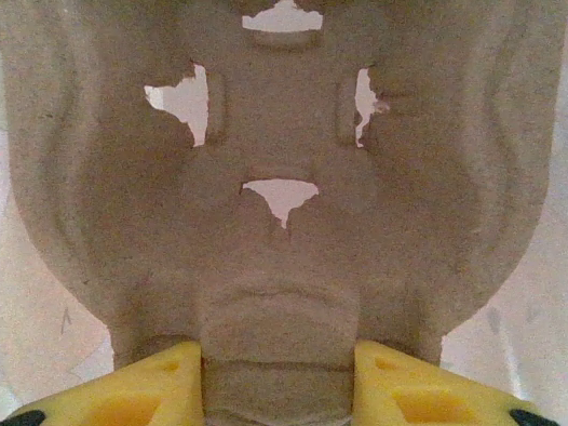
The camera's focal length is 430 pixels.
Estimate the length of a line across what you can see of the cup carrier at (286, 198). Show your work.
True size ≈ 10.0 cm
Opposite edges: (15, 198), (543, 198)
Apparent size = 543 − 15 = 528 px
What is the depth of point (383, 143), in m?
0.10
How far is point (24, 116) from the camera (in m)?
0.07
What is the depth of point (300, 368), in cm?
8.5
